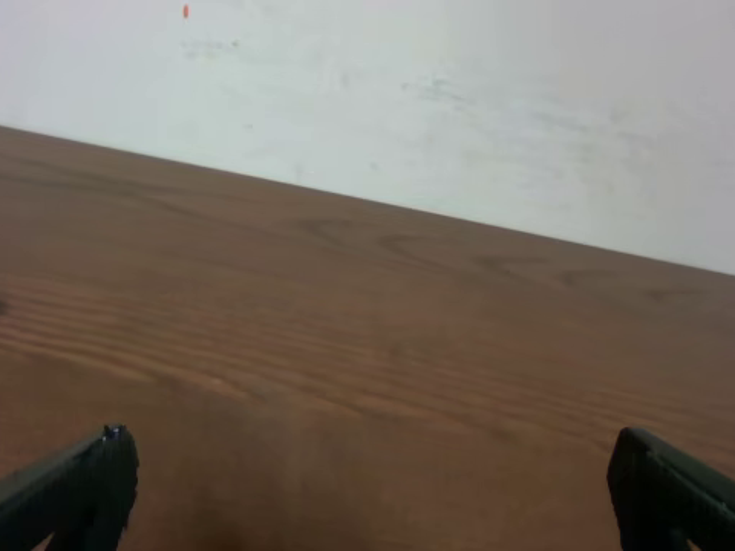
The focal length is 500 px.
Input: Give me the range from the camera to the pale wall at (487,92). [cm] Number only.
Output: 55.8
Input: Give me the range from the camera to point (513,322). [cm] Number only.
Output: 45.1
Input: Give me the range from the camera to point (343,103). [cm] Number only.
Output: 56.9
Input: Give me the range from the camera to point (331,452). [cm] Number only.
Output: 29.1
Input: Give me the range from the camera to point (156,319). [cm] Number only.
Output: 35.6
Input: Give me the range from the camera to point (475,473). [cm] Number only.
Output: 29.9
